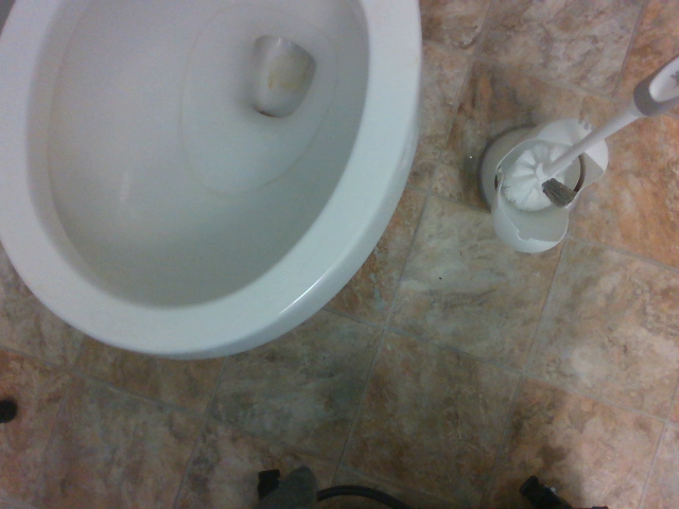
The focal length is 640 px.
* **the surface at (415,346) depth (cm):** 86.2
* **viewer distance to the surface at (118,154) (cm):** 65.4
* **drain pixel:** (283,79)
